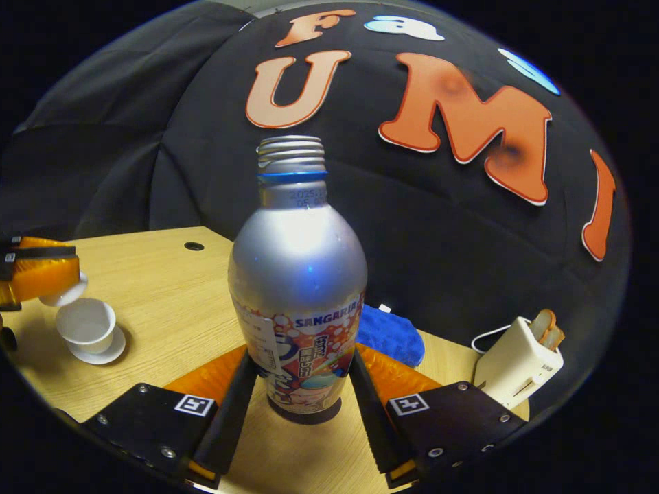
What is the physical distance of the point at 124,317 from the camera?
19.9 cm

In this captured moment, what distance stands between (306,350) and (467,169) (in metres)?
0.394

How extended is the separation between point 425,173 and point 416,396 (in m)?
0.376

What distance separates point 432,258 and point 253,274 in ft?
1.241

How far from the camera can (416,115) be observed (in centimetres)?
31.3

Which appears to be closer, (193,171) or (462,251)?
(462,251)

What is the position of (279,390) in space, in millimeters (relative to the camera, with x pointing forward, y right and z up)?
(98, -25, -93)

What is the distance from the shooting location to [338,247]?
3.12 inches

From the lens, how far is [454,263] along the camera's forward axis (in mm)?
363

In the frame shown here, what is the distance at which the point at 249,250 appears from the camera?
2.96 inches

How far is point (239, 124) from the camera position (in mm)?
494

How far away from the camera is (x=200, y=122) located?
54.8cm

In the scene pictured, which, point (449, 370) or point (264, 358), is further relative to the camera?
point (449, 370)

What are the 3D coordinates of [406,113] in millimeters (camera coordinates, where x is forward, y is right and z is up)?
(321, 153, 280)

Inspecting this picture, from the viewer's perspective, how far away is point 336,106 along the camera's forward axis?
1.225 feet

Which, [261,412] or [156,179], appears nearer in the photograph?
[261,412]

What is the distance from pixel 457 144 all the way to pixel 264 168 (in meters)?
0.378

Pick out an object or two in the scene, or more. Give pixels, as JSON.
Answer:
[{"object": "silver water bottle", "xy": [298, 267]}, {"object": "white toaster", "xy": [518, 363]}, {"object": "lid", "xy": [65, 296]}, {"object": "open white teacup", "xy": [86, 321]}]
